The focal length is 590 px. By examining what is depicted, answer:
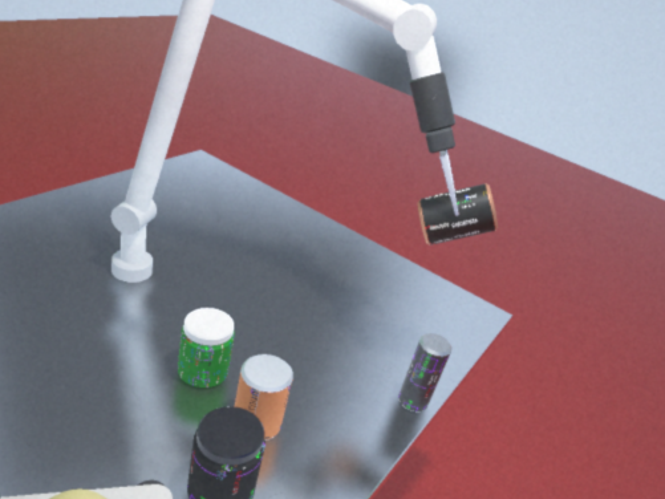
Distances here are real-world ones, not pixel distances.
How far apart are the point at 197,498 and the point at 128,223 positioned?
1.669 feet

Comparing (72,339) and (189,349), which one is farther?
(72,339)

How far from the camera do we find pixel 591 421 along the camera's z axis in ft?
7.351

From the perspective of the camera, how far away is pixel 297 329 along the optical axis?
1098 mm

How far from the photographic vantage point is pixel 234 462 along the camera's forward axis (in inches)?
27.36

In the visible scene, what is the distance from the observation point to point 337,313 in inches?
45.87

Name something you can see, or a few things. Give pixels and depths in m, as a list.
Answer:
- can (424, 372): 0.933 m

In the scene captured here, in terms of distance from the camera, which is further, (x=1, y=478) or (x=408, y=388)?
(x=408, y=388)

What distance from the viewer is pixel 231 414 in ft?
2.441

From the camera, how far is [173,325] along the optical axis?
3.395 feet

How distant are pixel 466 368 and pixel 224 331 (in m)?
0.477

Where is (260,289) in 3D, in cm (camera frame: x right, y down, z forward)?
(-14.2, 8.1, 117.8)

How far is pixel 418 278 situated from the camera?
1.344m

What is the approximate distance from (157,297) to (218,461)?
466mm

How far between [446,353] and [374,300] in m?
0.330

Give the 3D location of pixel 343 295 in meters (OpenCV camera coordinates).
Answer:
(0.022, 0.096, 1.223)

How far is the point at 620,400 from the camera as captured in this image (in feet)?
7.835
